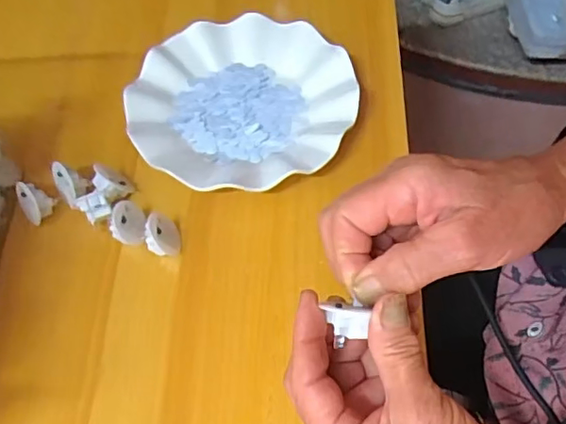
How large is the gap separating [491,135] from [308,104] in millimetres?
1081

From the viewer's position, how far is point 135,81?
1.651 feet

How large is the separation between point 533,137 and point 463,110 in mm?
215

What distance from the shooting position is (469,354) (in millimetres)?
476

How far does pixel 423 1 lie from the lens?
1259 millimetres

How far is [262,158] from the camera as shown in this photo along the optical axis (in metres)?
0.46

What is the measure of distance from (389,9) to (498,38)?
484 millimetres

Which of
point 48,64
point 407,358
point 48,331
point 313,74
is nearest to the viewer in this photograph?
point 407,358

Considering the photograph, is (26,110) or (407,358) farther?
(26,110)

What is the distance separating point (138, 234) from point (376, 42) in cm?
56.0

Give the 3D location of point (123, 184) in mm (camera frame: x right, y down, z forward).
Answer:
(-120, -19, 450)

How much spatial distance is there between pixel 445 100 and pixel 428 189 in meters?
1.18

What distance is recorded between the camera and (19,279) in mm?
438

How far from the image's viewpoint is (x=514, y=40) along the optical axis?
1.11 metres

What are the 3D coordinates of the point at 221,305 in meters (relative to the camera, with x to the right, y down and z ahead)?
(-0.043, 0.069, 0.403)

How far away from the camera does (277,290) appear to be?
40.9cm

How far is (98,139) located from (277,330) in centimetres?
22.6

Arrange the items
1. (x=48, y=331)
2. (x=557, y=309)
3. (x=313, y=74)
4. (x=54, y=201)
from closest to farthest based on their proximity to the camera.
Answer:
1. (x=557, y=309)
2. (x=48, y=331)
3. (x=54, y=201)
4. (x=313, y=74)

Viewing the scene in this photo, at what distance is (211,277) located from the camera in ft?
1.37

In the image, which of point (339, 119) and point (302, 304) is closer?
point (302, 304)

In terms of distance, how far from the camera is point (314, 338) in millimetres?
265

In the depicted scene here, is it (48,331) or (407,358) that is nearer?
(407,358)

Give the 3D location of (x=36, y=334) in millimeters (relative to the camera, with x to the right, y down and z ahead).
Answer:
(-171, 89, 406)
